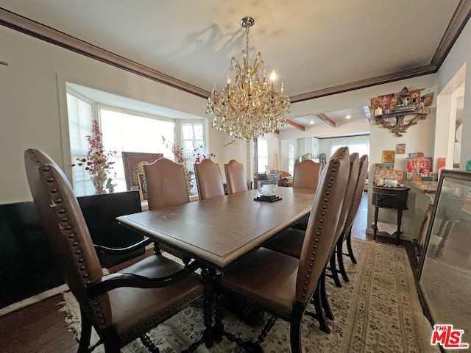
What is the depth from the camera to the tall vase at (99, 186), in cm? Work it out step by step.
Edge pixels: (96, 175), (96, 194)
True size parallel to the image plane ≈ 22.0 cm
Size in pixels = 194 - 175 = 19 px
Focal length ≈ 190 px
Depth = focal length · true size / size in pixels = 190 · 22.0 / 19 = 220.0 cm
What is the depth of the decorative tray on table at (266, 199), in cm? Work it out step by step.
Edge pixels: (253, 198), (282, 199)
True size parallel to the image plane ≈ 30.4 cm
Size in pixels = √((282 - 253)² + (199 - 198)²) = 29 px
Depth = focal length · true size / size in pixels = 190 · 30.4 / 29 = 199.2 cm
